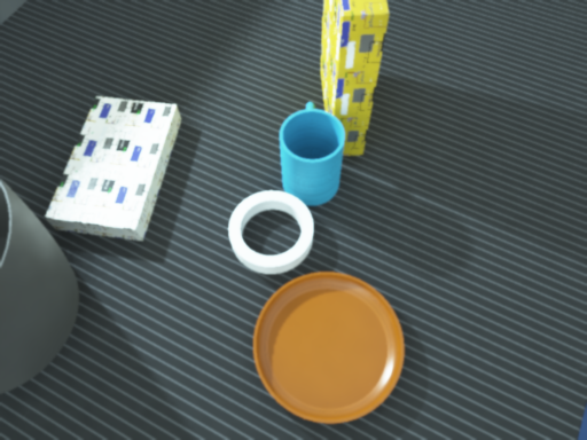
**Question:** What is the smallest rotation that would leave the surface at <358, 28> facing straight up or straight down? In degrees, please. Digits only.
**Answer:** 90

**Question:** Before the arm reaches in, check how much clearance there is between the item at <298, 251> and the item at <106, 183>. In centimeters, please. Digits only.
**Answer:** 11

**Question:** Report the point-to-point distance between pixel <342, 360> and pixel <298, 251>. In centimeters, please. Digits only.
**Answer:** 13

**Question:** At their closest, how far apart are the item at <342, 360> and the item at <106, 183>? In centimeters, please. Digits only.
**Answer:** 18

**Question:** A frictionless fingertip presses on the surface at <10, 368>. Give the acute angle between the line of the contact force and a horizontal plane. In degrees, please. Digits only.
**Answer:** 5

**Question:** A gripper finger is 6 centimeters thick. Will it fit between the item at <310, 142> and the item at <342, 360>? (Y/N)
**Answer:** Y

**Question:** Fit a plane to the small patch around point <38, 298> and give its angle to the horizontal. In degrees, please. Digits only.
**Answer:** 87

